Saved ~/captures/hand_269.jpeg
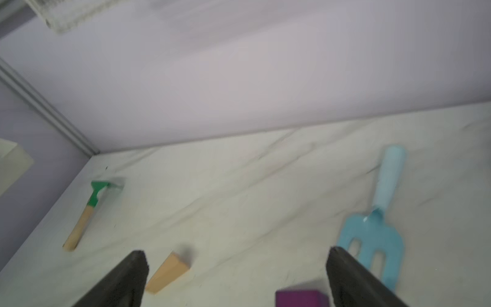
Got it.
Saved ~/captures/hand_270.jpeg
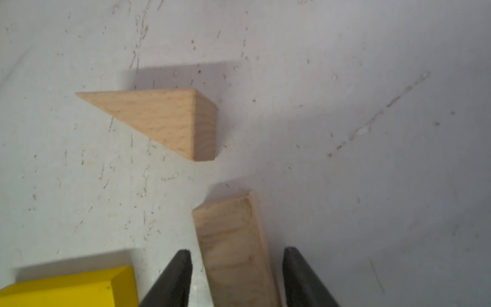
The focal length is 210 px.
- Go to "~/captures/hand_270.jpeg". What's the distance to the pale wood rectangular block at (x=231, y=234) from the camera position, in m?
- 0.087 m.
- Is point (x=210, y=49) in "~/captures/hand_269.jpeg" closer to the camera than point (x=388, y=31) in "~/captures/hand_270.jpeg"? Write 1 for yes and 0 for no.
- 0
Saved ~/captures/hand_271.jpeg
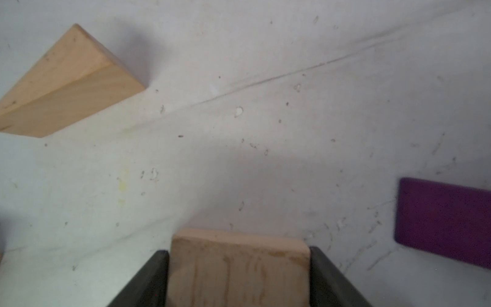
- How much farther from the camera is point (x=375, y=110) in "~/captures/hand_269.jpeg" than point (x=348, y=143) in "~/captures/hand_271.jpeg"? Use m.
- 0.317 m.
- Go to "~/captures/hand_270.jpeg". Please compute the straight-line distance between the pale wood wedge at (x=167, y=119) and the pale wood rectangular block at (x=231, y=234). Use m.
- 0.054 m.
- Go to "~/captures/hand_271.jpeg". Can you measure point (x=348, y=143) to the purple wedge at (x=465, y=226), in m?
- 0.054 m.
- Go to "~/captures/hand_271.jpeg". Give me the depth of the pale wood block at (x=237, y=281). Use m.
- 0.084 m.
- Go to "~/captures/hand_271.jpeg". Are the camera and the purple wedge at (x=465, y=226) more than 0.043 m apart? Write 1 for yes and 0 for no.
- 1
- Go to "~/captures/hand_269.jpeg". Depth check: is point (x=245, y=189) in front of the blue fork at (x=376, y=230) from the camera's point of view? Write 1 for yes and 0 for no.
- 0
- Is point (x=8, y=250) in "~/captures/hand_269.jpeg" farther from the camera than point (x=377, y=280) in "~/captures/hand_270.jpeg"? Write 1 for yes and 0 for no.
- 1
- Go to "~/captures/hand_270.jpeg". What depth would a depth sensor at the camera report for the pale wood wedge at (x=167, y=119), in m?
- 0.088 m.
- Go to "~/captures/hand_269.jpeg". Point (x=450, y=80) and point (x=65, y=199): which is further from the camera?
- Point (x=65, y=199).
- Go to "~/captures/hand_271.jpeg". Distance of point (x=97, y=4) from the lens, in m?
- 0.118 m.
